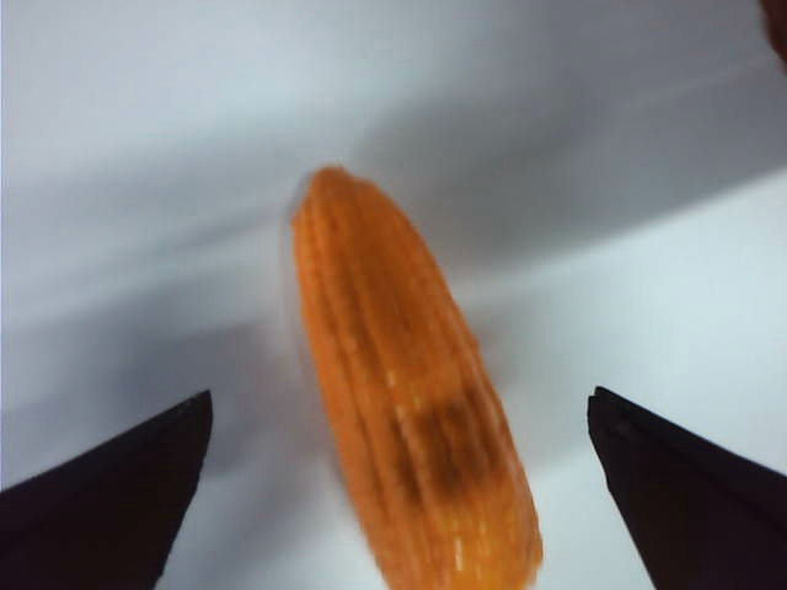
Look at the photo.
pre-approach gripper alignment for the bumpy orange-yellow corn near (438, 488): right: 1 cm / down: 2 cm
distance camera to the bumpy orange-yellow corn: 14 cm
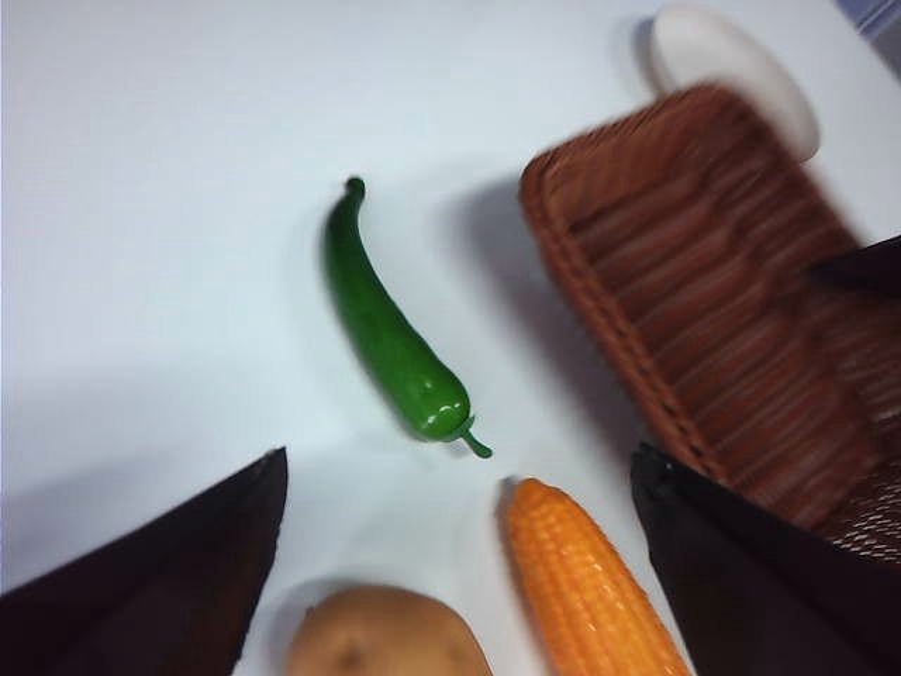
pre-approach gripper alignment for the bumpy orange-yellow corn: right: 6 cm / down: 13 cm
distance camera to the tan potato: 21 cm
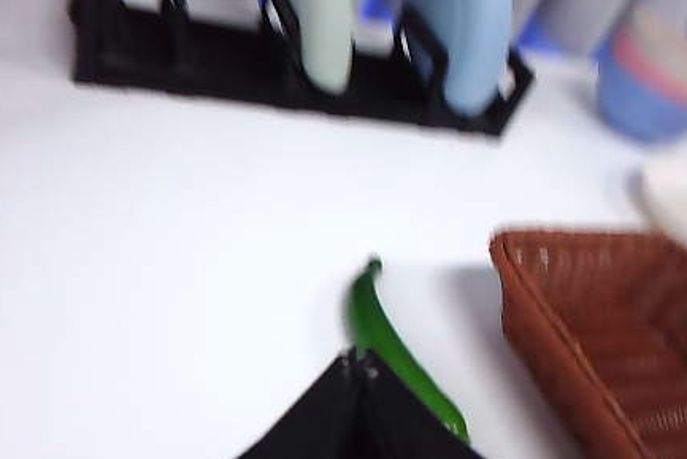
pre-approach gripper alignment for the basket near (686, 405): right: 21 cm / down: 20 cm
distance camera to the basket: 46 cm
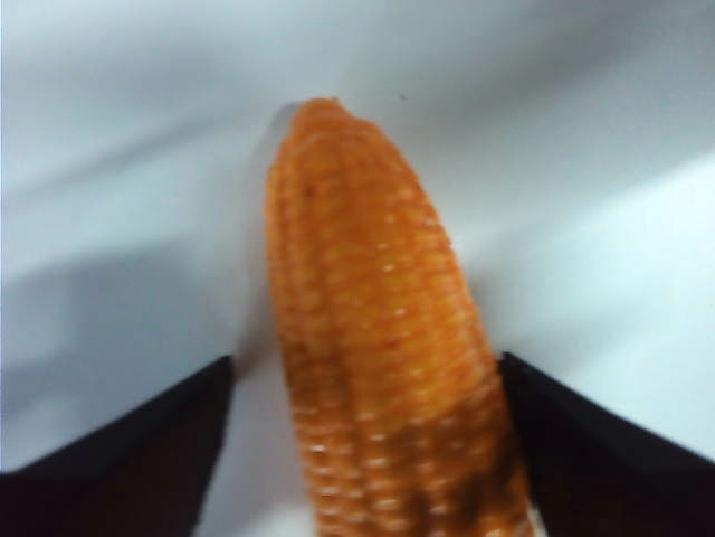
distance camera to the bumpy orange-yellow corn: 9 cm
